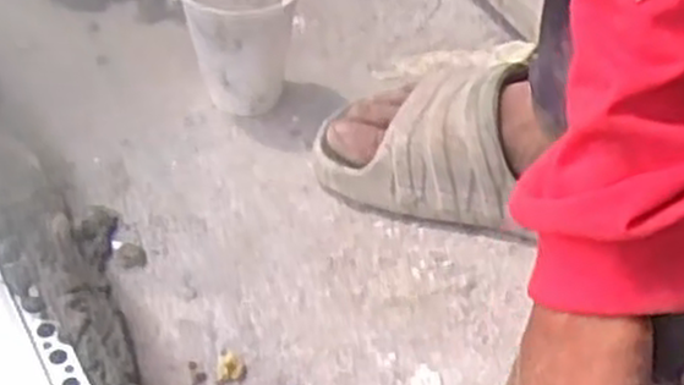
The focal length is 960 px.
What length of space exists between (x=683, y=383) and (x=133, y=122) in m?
0.43

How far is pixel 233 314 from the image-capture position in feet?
1.81

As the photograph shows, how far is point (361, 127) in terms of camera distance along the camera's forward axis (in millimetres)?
621

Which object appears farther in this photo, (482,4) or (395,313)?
(482,4)

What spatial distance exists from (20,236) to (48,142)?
0.329 feet

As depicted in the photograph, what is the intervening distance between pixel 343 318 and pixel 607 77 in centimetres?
26.0

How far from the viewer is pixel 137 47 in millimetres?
752

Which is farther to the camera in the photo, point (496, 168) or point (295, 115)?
point (295, 115)

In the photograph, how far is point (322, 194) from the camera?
24.16 inches

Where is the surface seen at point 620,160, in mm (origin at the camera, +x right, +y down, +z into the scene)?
(98, -11, 334)

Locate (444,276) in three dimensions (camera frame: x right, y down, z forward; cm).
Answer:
(6.1, 5.0, 56.9)

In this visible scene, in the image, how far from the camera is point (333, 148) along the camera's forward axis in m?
0.62

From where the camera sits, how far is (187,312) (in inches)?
21.65

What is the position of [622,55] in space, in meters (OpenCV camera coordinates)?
(0.098, -0.048, 0.333)

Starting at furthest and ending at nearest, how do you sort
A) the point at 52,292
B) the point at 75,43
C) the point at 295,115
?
the point at 75,43
the point at 295,115
the point at 52,292

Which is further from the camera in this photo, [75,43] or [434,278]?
[75,43]

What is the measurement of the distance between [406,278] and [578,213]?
249mm

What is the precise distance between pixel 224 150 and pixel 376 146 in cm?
10.8

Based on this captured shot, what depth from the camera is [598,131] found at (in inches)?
13.21

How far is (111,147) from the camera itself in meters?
0.65

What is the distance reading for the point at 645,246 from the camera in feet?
1.09

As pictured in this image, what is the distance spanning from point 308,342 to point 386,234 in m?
0.10

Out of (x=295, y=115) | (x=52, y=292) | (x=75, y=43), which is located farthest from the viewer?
(x=75, y=43)
